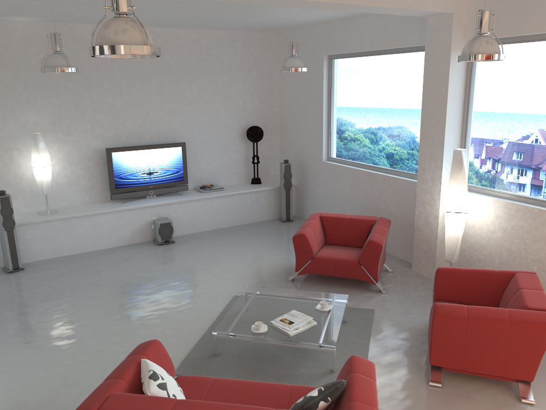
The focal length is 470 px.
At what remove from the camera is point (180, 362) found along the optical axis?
14.7ft

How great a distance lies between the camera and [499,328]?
3.83 m

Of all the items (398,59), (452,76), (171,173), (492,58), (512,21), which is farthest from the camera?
(171,173)

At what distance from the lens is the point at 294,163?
30.3 ft

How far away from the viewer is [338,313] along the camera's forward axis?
15.7 feet

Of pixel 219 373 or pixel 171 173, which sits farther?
pixel 171 173

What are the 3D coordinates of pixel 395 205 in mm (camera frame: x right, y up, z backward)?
(1807, -4, -6981)

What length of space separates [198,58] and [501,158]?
535 cm

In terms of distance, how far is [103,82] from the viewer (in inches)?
304

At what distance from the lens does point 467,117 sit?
5.84 metres

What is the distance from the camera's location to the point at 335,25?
7.60 metres

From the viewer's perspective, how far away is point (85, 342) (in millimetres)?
4873

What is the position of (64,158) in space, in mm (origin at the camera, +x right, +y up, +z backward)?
(-3374, 756, -7662)

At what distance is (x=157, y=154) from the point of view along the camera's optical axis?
321 inches

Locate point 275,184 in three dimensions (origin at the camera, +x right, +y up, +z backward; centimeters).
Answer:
(5, 39, -917)

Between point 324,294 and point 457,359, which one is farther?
point 324,294

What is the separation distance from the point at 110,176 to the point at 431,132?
5082 mm

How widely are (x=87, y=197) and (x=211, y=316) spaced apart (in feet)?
12.5

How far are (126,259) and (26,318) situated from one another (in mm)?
1959

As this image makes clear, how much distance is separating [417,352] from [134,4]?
5042mm

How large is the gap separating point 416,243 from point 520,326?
2.72 metres

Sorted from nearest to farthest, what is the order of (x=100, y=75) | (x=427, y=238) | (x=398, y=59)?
1. (x=427, y=238)
2. (x=398, y=59)
3. (x=100, y=75)

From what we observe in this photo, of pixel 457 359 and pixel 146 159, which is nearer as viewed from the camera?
pixel 457 359
